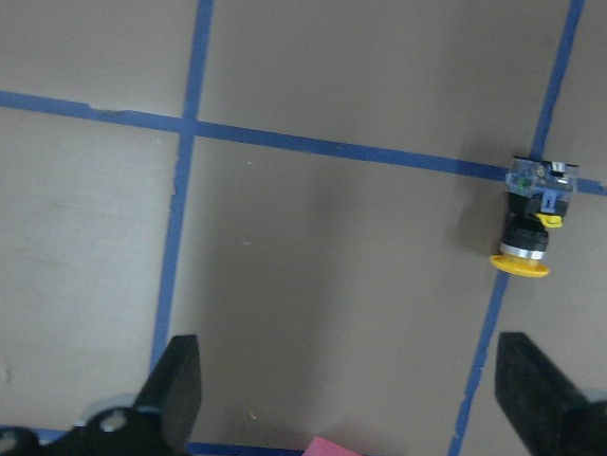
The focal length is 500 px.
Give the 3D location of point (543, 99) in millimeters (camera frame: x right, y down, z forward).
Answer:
(164, -88, 336)

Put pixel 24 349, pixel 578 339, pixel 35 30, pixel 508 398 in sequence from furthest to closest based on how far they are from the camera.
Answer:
pixel 578 339
pixel 24 349
pixel 35 30
pixel 508 398

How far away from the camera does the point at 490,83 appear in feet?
1.086

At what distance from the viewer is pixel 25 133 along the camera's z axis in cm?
32.0

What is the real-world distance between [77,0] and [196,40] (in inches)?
2.94

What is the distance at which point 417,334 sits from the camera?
36.8 cm

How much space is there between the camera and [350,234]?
34.8 centimetres

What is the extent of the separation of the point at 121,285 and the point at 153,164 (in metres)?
0.088

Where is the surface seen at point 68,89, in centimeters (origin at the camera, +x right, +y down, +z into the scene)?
(-15.0, -8.8, 31.6)

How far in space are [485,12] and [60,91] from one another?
0.279 m

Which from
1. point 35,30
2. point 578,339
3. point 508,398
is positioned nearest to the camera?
point 508,398

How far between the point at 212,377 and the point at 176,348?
0.243 meters

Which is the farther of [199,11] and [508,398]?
[199,11]

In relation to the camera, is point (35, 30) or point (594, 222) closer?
point (35, 30)

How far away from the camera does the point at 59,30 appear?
0.309 meters

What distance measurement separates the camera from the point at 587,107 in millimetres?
339

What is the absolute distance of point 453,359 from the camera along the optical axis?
0.374 meters

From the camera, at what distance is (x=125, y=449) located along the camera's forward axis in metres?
0.092

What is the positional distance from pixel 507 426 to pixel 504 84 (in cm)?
26.3

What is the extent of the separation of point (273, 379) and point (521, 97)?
0.873 ft

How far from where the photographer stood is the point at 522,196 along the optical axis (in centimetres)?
32.0

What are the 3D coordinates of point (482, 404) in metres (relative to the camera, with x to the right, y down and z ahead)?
(0.140, 0.138, 0.385)

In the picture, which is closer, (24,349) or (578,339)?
(24,349)
